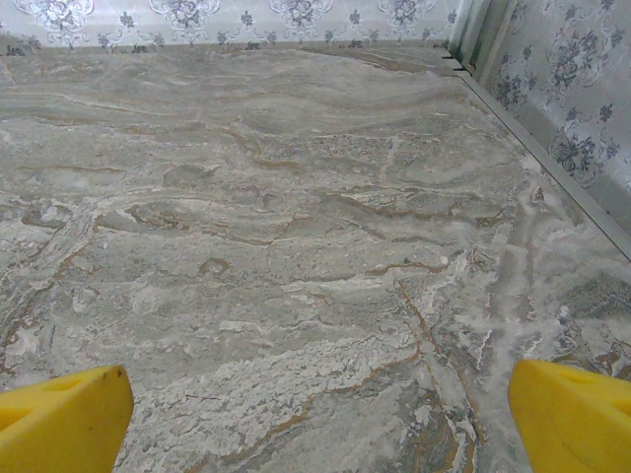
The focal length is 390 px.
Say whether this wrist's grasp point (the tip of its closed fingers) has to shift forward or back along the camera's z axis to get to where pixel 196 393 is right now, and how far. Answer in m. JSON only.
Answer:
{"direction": "forward", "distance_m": 0.064}

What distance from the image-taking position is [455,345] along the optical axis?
17.9cm

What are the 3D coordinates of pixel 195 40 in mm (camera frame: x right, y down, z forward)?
(-127, -205, 399)

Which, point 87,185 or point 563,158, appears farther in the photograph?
point 563,158

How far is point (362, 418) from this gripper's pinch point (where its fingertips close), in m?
0.074

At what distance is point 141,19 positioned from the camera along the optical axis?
1.232 ft

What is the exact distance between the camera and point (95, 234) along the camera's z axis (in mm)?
210

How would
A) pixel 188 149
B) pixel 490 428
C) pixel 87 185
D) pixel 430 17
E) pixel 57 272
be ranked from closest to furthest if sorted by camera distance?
pixel 490 428
pixel 57 272
pixel 87 185
pixel 188 149
pixel 430 17

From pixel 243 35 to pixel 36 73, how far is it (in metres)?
0.194

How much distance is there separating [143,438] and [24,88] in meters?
0.304

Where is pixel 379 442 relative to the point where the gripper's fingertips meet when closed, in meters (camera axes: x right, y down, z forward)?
(0.023, 0.045, 0.056)

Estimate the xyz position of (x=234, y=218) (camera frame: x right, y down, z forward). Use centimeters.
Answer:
(-4.8, -1.1, 22.4)

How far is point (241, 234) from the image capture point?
216mm

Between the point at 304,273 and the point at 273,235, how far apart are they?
3.1 cm

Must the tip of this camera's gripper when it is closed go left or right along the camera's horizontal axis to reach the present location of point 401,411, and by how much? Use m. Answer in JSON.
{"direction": "right", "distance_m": 0.034}

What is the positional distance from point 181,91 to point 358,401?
0.278 metres

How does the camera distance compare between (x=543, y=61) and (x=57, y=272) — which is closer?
(x=57, y=272)

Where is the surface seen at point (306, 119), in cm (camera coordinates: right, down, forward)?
(-0.8, -9.1, 29.9)

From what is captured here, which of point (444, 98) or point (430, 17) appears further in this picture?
point (430, 17)

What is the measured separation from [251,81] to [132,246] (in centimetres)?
19.6

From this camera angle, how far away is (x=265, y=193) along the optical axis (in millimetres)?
240

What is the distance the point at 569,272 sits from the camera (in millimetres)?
212

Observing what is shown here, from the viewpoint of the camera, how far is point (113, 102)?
29.9cm

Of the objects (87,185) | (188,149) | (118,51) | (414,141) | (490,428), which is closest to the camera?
(490,428)

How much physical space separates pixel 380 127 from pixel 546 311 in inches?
6.86

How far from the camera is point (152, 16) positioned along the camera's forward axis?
14.77 inches

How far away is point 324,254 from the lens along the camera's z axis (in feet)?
0.690
